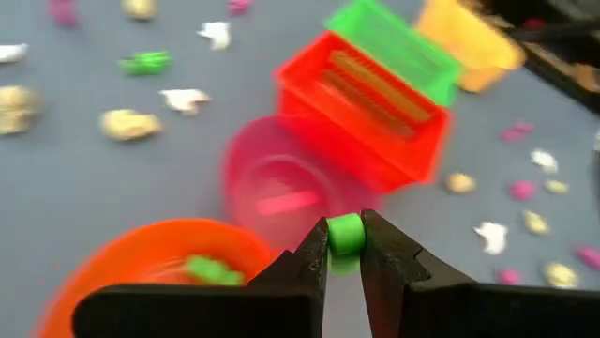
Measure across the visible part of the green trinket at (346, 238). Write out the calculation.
Physical span ~ 1.9 cm
Edge pixels: (345, 215), (348, 273)
Span in the image = sqrt((348 - 345)**2 + (273 - 215)**2) = 58 px
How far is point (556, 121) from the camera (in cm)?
52.0
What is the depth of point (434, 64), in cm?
38.6
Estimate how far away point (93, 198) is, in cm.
20.4
